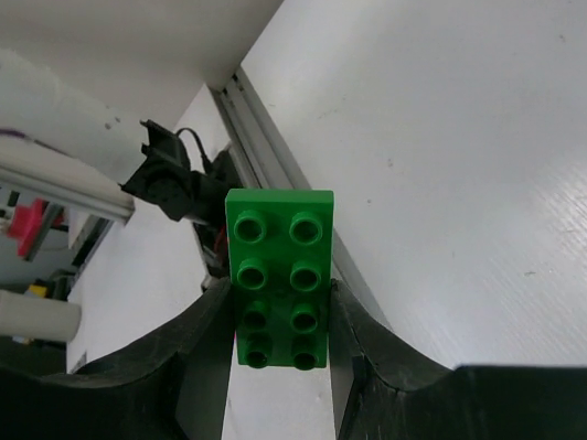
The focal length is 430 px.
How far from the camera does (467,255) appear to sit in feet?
1.052

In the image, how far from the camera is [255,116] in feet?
2.072

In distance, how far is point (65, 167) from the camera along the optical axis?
2.551 ft

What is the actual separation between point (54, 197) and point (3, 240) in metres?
2.049

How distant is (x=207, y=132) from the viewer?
69.6 cm

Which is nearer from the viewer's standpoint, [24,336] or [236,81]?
[236,81]

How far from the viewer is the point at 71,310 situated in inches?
34.73

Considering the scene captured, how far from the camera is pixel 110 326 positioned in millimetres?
768

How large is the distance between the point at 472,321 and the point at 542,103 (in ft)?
0.548

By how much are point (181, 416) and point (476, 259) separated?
0.283 metres

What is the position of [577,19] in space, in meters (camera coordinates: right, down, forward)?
(0.207, -0.146, 0.314)

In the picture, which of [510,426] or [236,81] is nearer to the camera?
[510,426]

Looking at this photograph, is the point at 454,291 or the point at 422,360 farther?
the point at 454,291

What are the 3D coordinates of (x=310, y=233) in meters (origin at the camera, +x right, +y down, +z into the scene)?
(0.005, 0.004, 0.128)

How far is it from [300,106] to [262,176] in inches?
3.98

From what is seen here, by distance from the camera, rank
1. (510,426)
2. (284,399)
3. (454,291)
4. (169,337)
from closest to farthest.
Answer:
(510,426) < (169,337) < (454,291) < (284,399)

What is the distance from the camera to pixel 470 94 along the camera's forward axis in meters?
0.363

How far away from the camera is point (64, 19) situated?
24.82 inches

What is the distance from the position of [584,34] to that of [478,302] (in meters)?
0.205

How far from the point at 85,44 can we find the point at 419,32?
0.502 meters

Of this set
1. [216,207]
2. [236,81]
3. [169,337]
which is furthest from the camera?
[236,81]

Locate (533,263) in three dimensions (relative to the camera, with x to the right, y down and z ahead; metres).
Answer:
(0.160, 0.029, 0.284)

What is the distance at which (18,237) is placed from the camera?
1.361 metres
